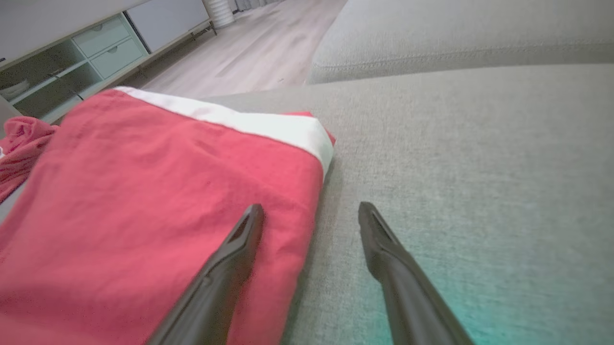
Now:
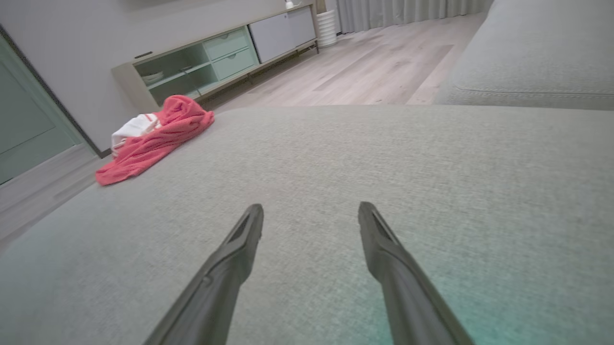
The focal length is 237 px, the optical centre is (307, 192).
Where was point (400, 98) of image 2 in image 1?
[300, 76]
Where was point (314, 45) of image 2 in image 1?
[211, 26]
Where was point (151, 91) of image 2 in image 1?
[16, 106]
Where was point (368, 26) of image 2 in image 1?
[264, 1]
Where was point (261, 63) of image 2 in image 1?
[150, 53]
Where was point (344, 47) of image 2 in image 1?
[242, 26]
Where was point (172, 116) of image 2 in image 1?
[16, 142]
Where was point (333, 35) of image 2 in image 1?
[228, 13]
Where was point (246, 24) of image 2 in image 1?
[122, 10]
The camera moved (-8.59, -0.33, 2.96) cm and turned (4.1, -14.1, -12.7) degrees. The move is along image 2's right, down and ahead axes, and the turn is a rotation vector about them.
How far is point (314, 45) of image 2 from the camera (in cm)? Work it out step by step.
Match in image 1: (211, 26)
Lens distortion: small
Without the rotation = (211, 26) rotated by (-4.1, 14.1, 12.7) degrees = (309, 48)
Parallax in x = 309 - 314 = -5 px, too small to triangulate
Depth by eye: about 278.5 cm
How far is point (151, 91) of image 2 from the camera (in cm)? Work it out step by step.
Match in image 1: (16, 106)
Lens distortion: too large to triangulate
Depth by eye: about 165.6 cm
